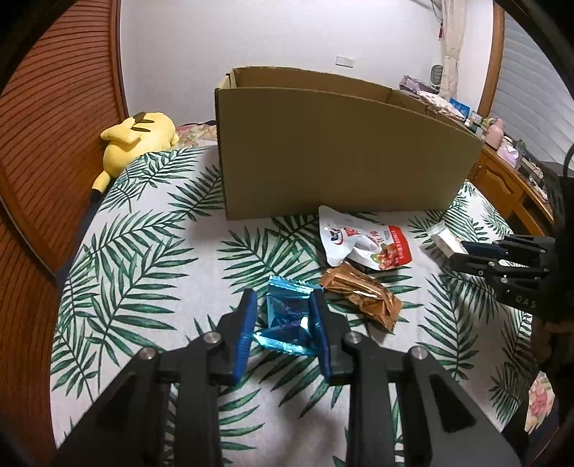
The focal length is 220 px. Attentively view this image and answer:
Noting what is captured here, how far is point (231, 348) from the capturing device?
7.6 centimetres

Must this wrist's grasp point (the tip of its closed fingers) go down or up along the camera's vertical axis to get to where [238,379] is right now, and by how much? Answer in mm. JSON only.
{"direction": "down", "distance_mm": 17}

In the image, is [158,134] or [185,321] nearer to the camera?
[185,321]

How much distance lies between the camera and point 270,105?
13.1cm

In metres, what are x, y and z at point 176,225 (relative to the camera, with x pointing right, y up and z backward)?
(-0.108, 0.012, -0.200)

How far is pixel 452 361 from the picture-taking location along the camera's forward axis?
123mm

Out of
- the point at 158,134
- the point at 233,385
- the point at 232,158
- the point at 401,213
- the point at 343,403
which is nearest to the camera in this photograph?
the point at 233,385

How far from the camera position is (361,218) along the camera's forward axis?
230 millimetres

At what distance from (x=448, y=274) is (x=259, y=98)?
0.788 feet

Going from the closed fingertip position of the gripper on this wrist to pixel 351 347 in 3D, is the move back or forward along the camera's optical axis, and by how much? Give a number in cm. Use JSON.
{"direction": "back", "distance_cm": 5.8}

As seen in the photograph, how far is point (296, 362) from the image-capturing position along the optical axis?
5.04 inches

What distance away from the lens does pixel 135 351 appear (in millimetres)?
115

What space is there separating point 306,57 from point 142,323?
2.054m

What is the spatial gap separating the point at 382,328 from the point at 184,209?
21.9cm

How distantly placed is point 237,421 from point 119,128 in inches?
36.07

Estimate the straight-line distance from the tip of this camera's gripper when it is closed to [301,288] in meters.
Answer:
0.013

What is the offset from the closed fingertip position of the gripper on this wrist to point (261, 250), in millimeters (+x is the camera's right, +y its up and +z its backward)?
(-20, 24, -58)

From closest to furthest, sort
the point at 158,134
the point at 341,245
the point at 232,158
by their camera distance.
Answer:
the point at 232,158 < the point at 341,245 < the point at 158,134

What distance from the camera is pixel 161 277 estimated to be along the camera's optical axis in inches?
6.31

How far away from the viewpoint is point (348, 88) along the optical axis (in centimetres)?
32.3

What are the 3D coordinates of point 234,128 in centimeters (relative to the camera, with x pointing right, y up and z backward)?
(-3.6, 7.8, -14.1)

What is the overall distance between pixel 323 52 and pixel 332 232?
6.535 ft

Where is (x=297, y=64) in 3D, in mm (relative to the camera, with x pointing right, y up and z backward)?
(108, 1472, -1441)

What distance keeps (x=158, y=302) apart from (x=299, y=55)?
201.7 centimetres

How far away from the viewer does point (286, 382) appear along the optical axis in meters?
0.118

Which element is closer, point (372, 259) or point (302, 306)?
point (302, 306)

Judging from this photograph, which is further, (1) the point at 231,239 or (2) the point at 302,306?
(1) the point at 231,239
